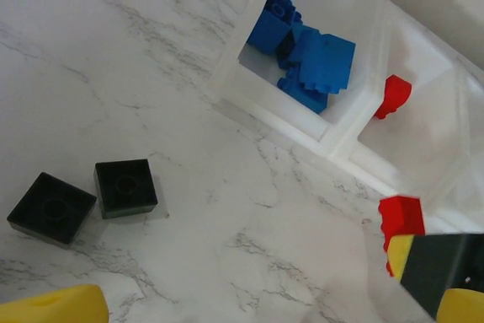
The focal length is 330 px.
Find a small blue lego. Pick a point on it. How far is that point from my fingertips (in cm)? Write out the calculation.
Where the fingertips would meet: at (271, 304), depth ≈ 9.5 cm
Small blue lego: at (315, 100), depth ≈ 30.2 cm
Ahead = object depth − fingertip depth = 30.2 − 9.5 = 20.7 cm
Right of the fingertips ≈ 4.2 cm
Down from the fingertips ≈ -12.2 cm
Total distance = √(ahead² + right² + down²) = √(20.7² + 4.2² + (-12.2)²) = 24.4 cm
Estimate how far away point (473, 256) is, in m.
0.20
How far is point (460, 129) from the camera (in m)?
0.33
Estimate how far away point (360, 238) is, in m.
0.33
